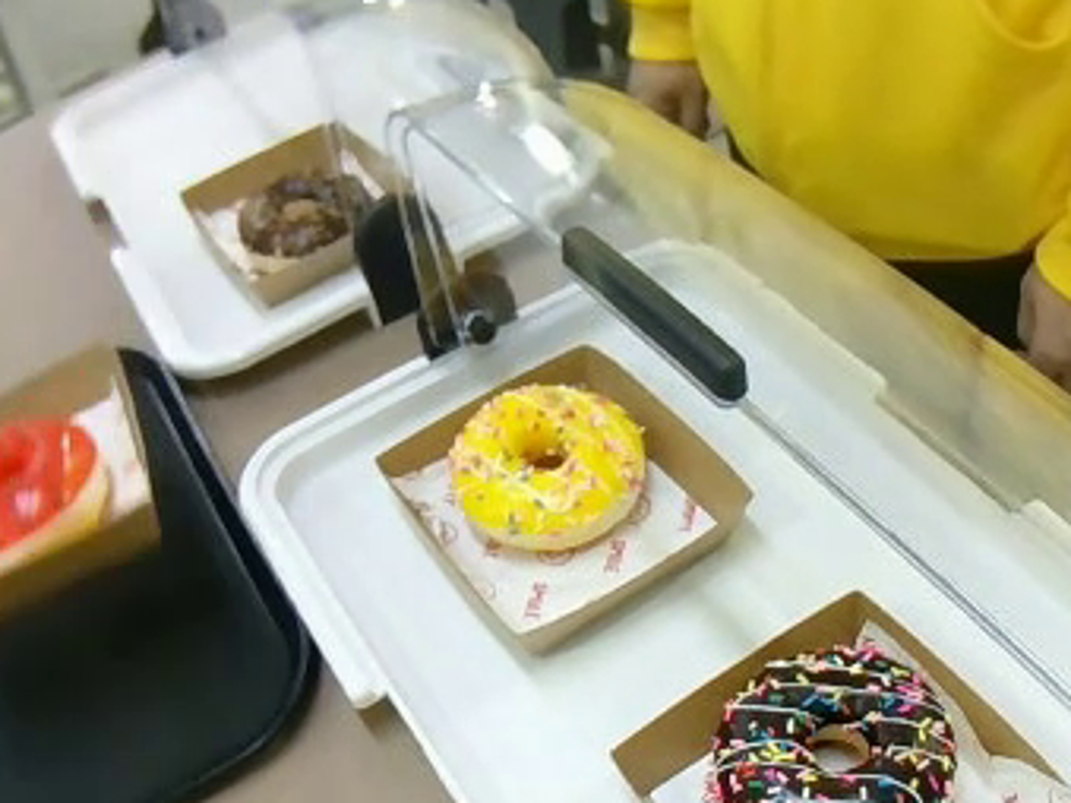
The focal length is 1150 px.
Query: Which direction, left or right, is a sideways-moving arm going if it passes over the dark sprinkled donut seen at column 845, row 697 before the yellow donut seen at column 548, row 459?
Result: Left
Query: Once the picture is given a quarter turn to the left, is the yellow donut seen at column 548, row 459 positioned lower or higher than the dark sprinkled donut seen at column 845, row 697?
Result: Lower
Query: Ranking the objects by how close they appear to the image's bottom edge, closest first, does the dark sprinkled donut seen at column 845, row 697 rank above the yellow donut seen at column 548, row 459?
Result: Yes
